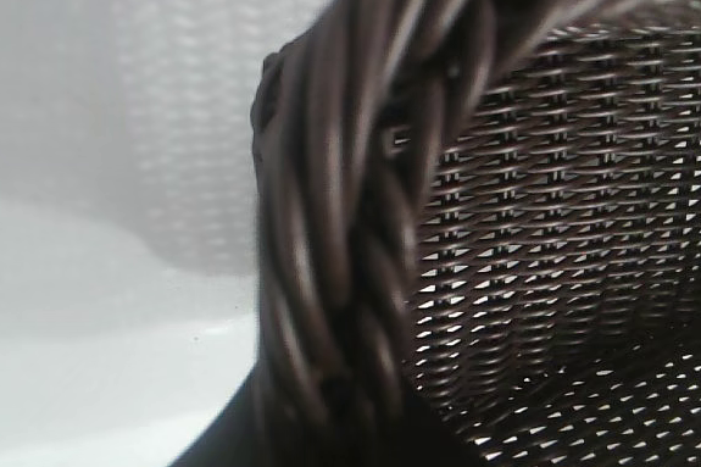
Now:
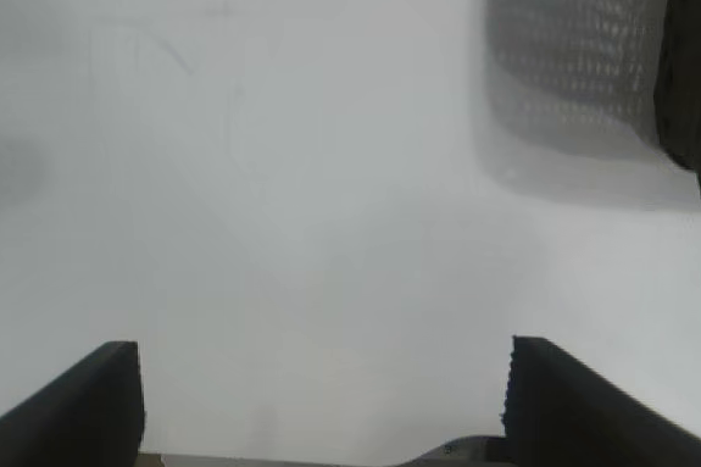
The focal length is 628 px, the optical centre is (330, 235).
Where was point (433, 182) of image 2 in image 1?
out of view
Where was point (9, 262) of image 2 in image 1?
out of view
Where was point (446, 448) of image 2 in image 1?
out of view
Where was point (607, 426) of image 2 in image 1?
on the gripper
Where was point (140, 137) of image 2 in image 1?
out of view
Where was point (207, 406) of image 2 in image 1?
out of view
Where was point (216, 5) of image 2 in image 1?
out of view
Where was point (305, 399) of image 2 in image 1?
out of view
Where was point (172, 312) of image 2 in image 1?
out of view
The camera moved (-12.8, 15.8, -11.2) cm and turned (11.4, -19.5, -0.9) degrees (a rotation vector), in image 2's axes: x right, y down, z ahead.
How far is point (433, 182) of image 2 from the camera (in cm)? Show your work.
In image 1: out of view, so can't triangulate
Estimated depth ~ 35.8 cm
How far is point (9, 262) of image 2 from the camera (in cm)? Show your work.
In image 1: out of view, so can't triangulate
Estimated depth ~ 34.9 cm
